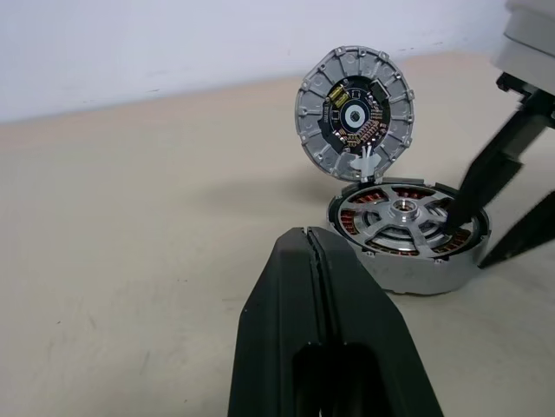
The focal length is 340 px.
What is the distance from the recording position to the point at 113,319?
0.190m

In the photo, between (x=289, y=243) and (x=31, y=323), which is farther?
(x=31, y=323)

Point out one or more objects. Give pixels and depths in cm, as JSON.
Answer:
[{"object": "motor housing", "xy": [408, 248], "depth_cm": 18.8}, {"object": "lid", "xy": [355, 114], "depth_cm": 23.7}]

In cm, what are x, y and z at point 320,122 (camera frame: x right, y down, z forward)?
(3.0, -6.0, 23.1)

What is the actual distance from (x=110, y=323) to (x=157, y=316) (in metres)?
0.026

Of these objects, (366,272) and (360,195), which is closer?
(366,272)

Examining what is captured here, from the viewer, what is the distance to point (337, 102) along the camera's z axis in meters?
0.232

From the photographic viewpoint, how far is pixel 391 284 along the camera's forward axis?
18.3 cm

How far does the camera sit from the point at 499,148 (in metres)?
0.167

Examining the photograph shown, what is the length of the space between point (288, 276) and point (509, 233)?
15.4cm

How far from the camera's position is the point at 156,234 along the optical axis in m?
0.255

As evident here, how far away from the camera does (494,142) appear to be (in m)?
0.170

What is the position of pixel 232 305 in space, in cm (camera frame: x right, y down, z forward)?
(-2.4, 5.2, 19.1)

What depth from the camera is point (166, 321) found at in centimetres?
18.5

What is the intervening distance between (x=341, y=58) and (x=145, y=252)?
0.187 m

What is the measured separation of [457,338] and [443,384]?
0.093 feet

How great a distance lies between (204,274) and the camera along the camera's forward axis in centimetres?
21.4
